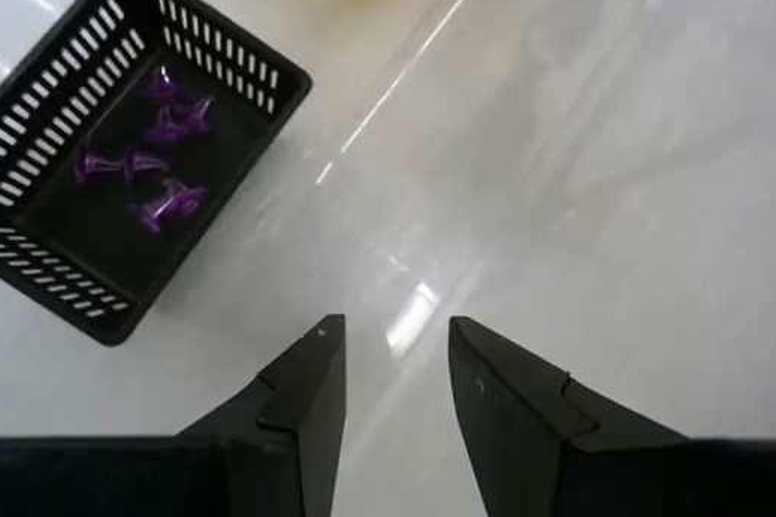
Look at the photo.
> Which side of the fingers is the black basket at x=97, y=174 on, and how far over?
Left 151 mm
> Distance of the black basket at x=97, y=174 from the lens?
263 mm
